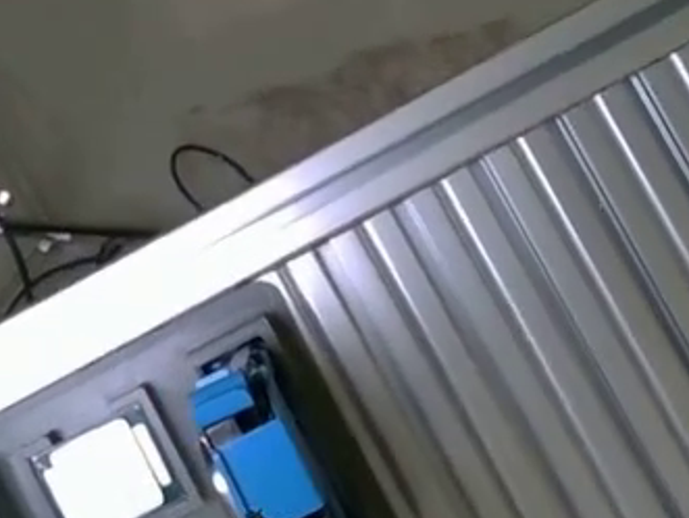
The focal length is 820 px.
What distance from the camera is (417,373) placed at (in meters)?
0.376

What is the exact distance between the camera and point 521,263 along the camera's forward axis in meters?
0.384

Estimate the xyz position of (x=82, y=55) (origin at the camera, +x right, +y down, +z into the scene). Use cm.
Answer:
(-39.5, -30.8, 118.9)

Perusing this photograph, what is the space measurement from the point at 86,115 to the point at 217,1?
263 mm

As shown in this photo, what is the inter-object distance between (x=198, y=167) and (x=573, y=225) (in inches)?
34.59

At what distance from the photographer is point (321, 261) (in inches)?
14.75

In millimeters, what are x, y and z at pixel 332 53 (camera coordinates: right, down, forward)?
(-21, -308, 1229)

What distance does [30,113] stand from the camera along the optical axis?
3.857ft

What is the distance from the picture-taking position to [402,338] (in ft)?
1.234

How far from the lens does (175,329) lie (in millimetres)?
359

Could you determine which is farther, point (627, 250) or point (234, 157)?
point (234, 157)

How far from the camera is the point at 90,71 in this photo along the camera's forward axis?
3.900 ft

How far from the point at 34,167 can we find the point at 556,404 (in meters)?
0.987

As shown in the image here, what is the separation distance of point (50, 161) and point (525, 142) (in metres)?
0.951

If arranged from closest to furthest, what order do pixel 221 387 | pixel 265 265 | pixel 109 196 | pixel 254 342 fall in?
1. pixel 221 387
2. pixel 254 342
3. pixel 265 265
4. pixel 109 196

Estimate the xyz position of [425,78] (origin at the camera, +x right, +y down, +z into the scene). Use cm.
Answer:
(11.7, -26.9, 124.1)

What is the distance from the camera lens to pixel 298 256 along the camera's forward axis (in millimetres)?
372

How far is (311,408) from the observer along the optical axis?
0.367m

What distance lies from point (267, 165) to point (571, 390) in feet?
2.881

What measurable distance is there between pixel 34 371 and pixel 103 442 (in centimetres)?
5.0

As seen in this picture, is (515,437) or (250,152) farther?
(250,152)

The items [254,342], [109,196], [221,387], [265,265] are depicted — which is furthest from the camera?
[109,196]

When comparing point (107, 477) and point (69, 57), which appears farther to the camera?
point (69, 57)
